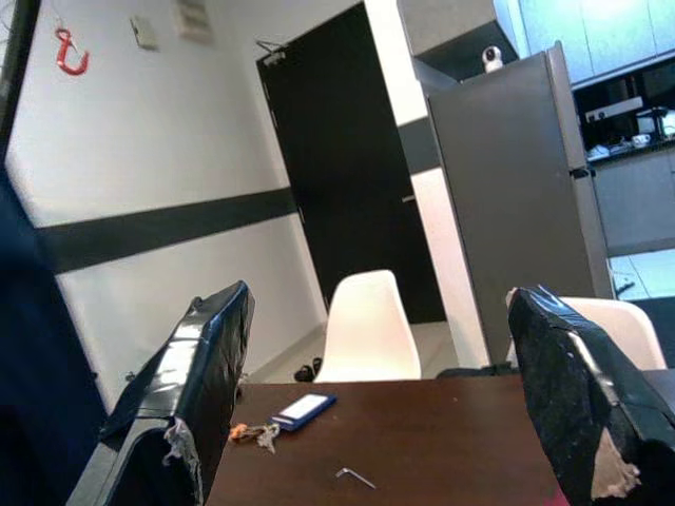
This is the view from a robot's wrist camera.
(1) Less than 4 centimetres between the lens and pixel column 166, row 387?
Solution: no
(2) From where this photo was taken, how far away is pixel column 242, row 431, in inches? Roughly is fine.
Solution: 27
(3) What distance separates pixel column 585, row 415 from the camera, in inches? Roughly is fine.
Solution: 3
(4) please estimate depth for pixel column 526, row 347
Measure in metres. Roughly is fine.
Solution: 0.09
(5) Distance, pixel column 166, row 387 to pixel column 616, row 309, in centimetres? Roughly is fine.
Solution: 78
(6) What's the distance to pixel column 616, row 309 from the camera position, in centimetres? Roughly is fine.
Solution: 69
